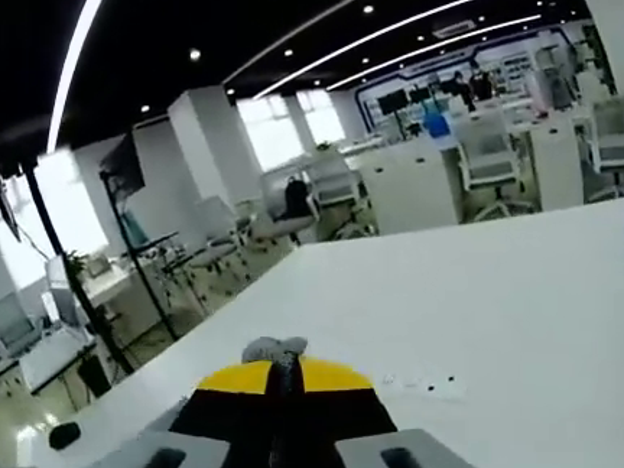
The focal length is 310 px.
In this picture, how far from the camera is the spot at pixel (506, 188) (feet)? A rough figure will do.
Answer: 8 ft
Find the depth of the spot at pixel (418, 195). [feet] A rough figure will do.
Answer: 8 ft
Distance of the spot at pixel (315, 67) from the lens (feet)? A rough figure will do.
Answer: 17 ft
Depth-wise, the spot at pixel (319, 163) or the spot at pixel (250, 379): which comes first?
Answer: the spot at pixel (250, 379)
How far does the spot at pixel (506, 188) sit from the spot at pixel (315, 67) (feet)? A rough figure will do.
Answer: 14 ft
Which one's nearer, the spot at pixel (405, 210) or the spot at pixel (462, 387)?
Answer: the spot at pixel (462, 387)
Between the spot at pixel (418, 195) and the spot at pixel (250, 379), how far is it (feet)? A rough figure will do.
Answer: 9 ft
